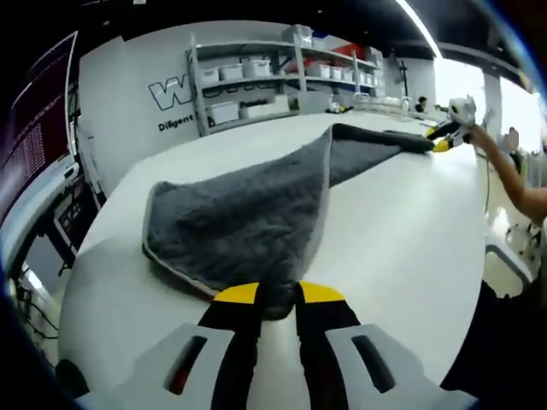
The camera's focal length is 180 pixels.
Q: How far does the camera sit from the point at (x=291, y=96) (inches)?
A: 103.6 inches
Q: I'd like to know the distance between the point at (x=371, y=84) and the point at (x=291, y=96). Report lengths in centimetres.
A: 220.4 centimetres
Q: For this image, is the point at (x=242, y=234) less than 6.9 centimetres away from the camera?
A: no
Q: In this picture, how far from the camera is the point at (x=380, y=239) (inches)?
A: 5.9 inches
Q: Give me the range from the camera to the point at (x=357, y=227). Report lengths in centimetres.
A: 17.1 centimetres
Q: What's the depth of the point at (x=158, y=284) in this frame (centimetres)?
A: 13.1 centimetres
